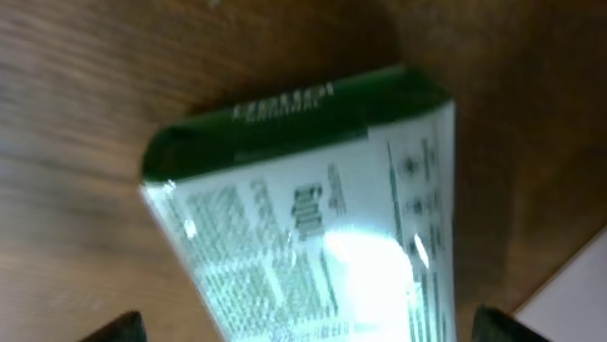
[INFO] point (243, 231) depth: 7.3 cm
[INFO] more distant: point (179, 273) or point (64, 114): point (179, 273)
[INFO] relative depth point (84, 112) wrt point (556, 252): -3.2 cm
